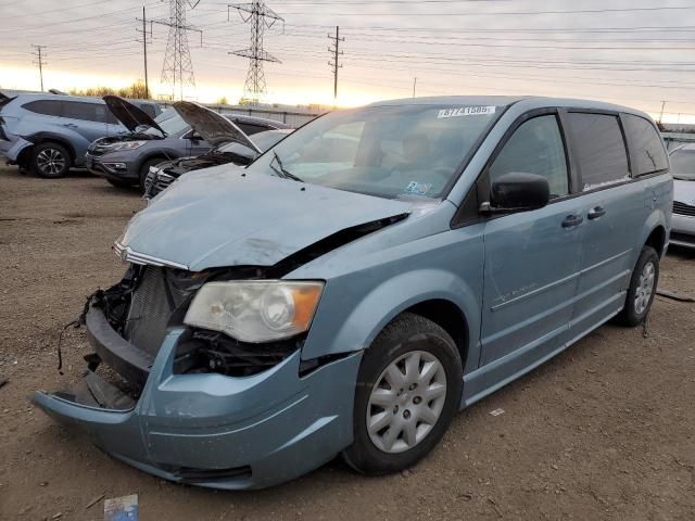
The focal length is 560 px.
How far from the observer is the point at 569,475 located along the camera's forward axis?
8.72 ft

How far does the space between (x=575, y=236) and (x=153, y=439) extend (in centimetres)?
260

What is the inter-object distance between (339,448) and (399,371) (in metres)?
0.41

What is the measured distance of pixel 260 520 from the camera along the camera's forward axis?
2246mm

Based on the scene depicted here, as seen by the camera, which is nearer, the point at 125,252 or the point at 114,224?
the point at 125,252

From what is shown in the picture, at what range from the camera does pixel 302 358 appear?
2078 mm

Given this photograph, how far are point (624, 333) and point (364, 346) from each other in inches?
130

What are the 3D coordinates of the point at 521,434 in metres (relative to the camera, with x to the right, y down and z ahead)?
(0.94, 0.94, 3.00)

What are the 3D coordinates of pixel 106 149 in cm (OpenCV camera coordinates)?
(-469, -217, 1087)

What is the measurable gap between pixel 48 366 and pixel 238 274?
1.98 m

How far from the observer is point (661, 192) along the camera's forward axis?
15.1ft

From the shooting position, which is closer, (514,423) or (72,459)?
(72,459)

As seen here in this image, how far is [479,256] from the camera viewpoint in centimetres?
270

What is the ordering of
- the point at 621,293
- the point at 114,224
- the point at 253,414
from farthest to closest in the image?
the point at 114,224 > the point at 621,293 > the point at 253,414

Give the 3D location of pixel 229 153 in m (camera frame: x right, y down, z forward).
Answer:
(-1.66, -1.51, 7.85)

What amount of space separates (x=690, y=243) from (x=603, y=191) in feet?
16.5

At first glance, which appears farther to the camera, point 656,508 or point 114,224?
point 114,224

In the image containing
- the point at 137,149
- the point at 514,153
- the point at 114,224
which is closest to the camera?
the point at 514,153

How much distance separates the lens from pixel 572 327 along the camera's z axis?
3.63m

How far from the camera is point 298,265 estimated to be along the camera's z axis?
86.1 inches

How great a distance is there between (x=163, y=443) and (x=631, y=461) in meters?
2.26

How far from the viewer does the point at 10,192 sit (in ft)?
33.3

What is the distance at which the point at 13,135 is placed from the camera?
1202 centimetres
